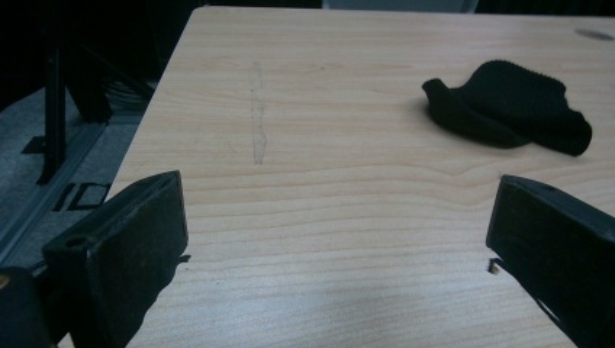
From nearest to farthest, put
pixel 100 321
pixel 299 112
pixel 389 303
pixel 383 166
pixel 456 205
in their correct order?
1. pixel 100 321
2. pixel 389 303
3. pixel 456 205
4. pixel 383 166
5. pixel 299 112

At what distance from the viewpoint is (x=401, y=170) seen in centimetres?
19.6

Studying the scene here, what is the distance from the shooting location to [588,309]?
0.064 metres

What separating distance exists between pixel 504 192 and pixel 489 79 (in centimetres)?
22.9

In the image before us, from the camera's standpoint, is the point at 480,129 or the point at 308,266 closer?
the point at 308,266

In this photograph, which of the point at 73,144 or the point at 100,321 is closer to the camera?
the point at 100,321

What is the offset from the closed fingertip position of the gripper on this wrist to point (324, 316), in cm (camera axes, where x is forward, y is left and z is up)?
(1.2, 0.3, -5.0)

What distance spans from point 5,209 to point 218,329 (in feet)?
3.915

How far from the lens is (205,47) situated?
328 millimetres

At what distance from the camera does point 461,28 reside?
0.429m

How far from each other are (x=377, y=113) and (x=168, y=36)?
4.145 feet

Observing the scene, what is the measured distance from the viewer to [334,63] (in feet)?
1.037

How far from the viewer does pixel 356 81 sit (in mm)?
285

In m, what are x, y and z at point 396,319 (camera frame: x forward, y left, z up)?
(0.127, -0.036, -0.059)

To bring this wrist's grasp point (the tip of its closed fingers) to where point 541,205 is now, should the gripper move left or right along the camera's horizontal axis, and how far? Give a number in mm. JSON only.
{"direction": "right", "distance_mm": 46}

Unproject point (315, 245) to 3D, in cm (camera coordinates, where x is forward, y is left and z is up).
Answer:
(15.1, -0.4, -3.4)

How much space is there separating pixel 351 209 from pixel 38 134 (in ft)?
4.920

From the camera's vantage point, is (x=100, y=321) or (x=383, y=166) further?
(x=383, y=166)

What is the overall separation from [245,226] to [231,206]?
0.016 metres

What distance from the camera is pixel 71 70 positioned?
1144mm

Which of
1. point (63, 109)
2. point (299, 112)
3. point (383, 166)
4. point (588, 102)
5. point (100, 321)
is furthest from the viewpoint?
point (63, 109)

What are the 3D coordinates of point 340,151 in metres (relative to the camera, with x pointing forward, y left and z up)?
(0.207, -0.021, 0.015)

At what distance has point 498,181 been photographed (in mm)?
194

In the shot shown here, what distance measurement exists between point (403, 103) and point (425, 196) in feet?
0.356

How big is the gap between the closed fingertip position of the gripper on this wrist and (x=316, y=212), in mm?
55

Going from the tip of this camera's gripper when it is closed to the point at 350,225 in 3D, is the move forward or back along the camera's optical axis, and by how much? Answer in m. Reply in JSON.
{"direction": "forward", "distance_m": 0.048}

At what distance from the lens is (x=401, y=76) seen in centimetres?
30.1
